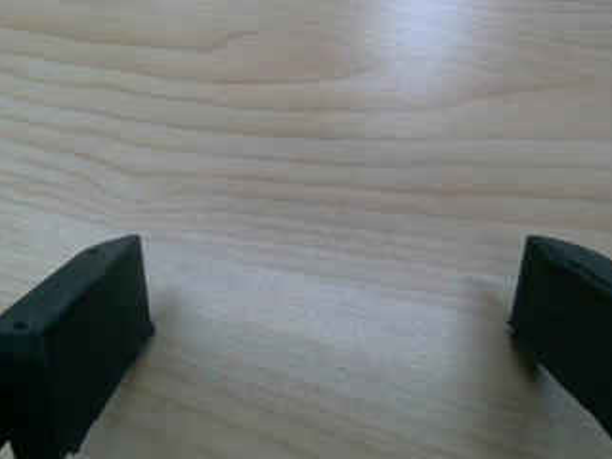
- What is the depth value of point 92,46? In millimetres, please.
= 142
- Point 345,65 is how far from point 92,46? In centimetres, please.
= 9
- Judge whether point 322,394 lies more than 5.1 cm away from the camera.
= yes
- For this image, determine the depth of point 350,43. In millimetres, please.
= 146
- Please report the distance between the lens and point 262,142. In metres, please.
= 0.13
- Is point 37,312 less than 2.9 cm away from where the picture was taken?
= no
